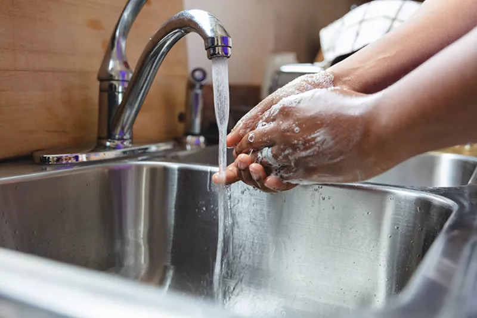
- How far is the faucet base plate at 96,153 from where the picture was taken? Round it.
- Roughly 91 centimeters from the viewpoint.
